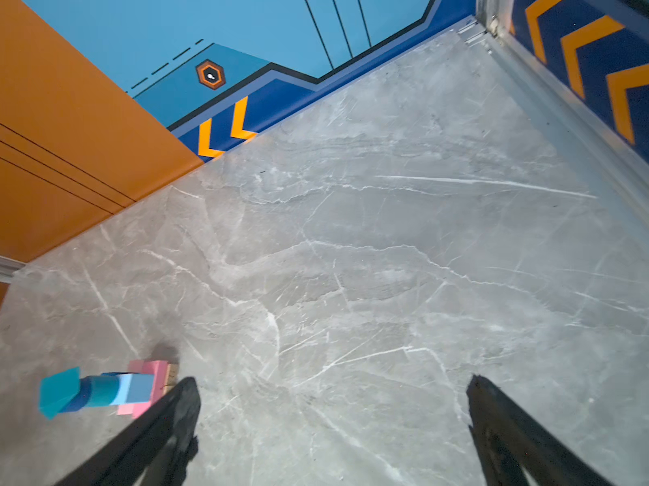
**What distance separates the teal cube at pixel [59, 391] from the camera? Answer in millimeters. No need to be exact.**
296 millimetres from the camera.

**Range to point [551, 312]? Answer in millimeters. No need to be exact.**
Looks like 240 millimetres.

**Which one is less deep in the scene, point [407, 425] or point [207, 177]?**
Should be point [407, 425].

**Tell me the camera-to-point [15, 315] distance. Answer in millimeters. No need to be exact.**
It's about 632 millimetres away.

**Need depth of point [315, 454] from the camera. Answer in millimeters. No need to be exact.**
I'd say 277 millimetres.

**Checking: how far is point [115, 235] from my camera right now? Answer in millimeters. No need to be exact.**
Approximately 589 millimetres.

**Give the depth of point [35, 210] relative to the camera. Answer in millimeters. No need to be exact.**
Around 618 millimetres.

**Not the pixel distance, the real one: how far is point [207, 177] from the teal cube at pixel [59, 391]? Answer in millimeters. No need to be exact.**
It comes to 361 millimetres.

